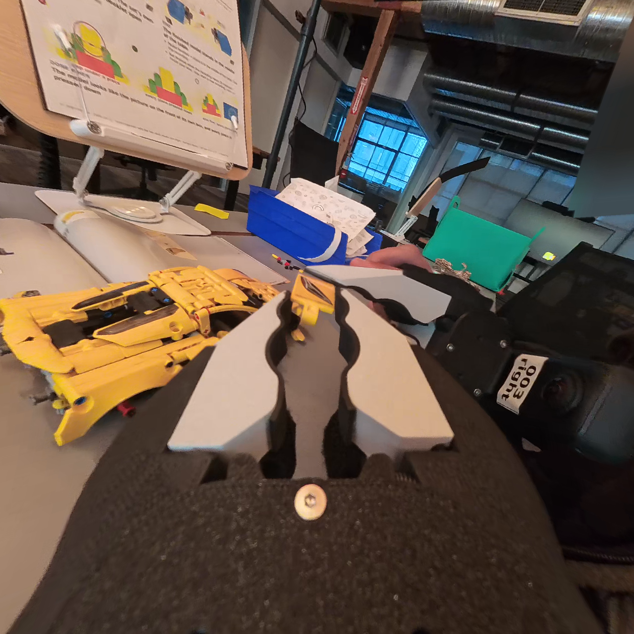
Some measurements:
measured depth of the table located at (x=27, y=487) (m): 0.14
the spot at (x=179, y=149) vs the spot at (x=384, y=75) farther: spot at (x=384, y=75)
3D dist the spot at (x=384, y=75) to the table located at (x=27, y=487) (m): 6.66
closer one (the spot at (x=280, y=156), the spot at (x=3, y=13)): spot at (x=3, y=13)
